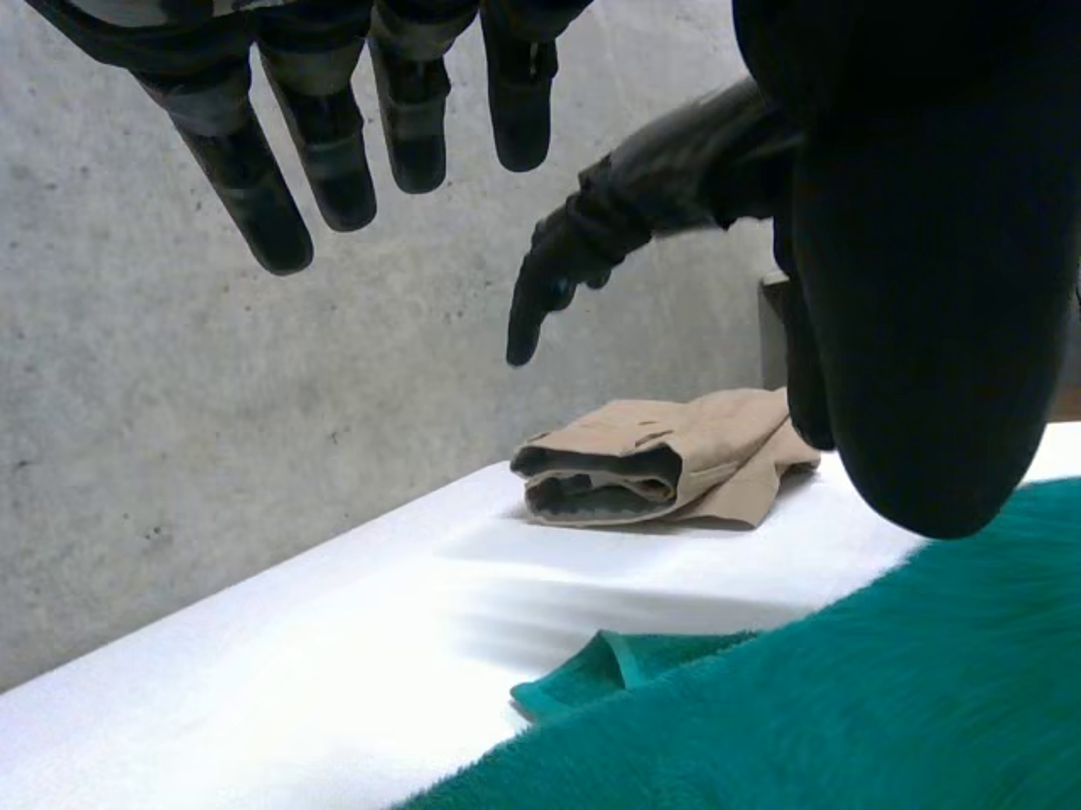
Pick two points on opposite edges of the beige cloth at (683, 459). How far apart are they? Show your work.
Actual size ≈ 24.7 cm
Edge pixels: (512, 465), (818, 455)
Apparent size = sqrt((818 - 512)^2 + (465 - 455)^2) = 306 px
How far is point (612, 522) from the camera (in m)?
0.51
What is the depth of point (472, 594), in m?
0.46
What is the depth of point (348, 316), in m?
0.77
